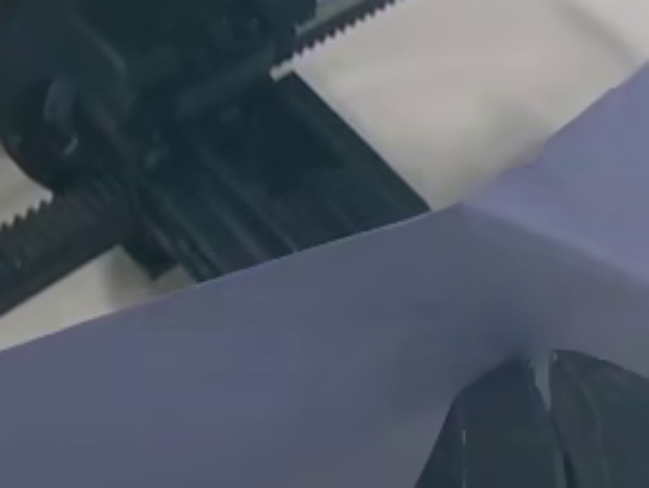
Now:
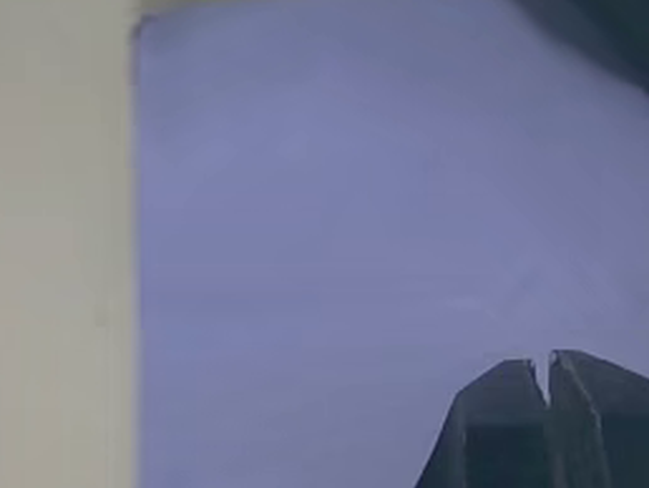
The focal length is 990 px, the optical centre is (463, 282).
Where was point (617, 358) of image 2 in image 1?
out of view
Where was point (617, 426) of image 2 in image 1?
on the gripper
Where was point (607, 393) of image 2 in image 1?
on the gripper
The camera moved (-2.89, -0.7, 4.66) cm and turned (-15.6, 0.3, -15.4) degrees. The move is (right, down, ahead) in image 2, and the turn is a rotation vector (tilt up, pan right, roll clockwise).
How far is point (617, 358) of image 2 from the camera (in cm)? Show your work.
Match in image 1: out of view, so can't triangulate
Estimated depth ~ 11.1 cm
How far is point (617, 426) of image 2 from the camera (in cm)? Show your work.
Match in image 1: it moves with the camera, so can't triangulate
Estimated depth ~ 7.7 cm
